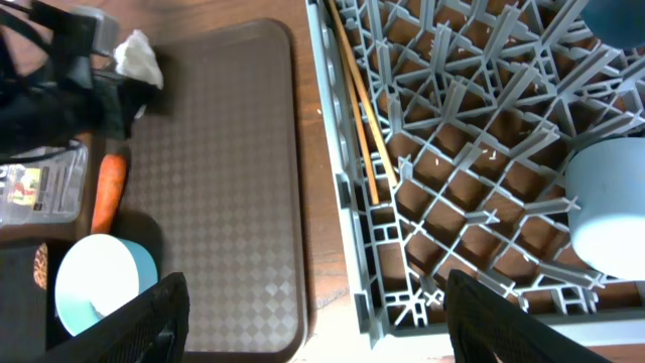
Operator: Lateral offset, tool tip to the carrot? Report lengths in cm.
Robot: left by 26.9
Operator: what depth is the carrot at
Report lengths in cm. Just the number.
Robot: 42.0
